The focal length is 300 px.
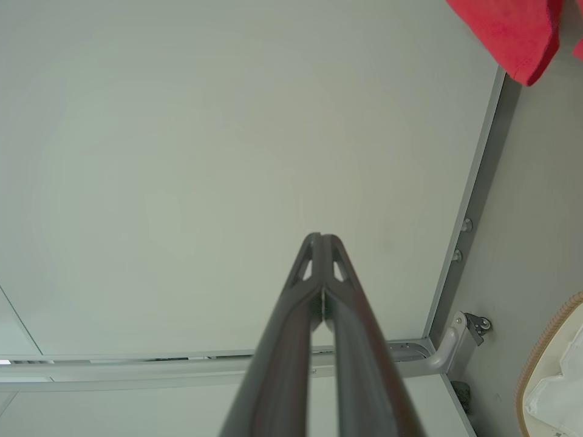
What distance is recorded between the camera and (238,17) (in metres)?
0.523

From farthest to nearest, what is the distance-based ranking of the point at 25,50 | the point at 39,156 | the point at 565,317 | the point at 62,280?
the point at 62,280
the point at 39,156
the point at 25,50
the point at 565,317

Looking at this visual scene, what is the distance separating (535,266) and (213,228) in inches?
27.32

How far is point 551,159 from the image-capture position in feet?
1.696

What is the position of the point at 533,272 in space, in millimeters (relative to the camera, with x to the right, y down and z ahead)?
(491, 111, 563)

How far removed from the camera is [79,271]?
29.88 inches

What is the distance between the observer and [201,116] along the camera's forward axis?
600 mm

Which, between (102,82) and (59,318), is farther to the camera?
(59,318)

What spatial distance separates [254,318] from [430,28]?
79.9 centimetres

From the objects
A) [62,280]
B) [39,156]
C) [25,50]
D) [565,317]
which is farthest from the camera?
[62,280]

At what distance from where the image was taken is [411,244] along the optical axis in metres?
0.747

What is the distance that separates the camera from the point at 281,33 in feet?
1.751

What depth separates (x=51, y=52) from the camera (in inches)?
21.15

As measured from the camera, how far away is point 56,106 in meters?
0.579

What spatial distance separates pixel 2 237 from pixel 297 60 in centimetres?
76.8

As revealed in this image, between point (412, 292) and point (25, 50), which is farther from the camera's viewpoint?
point (412, 292)

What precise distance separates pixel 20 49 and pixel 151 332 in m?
0.716

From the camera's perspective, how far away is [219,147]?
0.628m

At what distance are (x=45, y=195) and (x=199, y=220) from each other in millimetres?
324

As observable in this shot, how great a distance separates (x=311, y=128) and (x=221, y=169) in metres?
0.208

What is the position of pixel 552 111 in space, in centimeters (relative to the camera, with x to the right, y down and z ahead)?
(48.8, -20.1, 51.0)

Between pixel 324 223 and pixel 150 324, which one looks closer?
pixel 324 223

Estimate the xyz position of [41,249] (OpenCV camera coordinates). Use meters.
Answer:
(-0.586, 0.074, 0.724)
